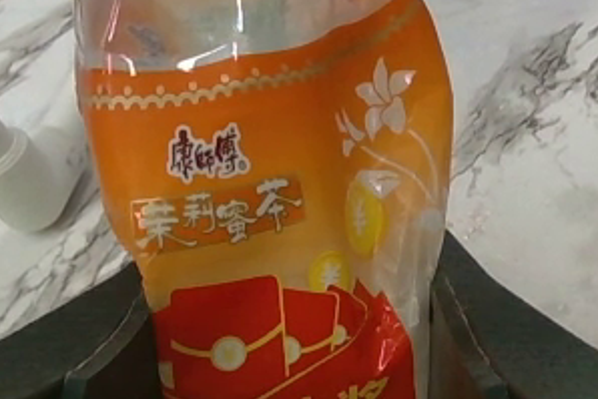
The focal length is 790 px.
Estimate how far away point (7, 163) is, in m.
0.350
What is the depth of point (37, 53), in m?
0.500
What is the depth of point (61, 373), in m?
0.076
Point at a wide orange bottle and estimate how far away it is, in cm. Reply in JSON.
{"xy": [263, 77], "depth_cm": 10.1}
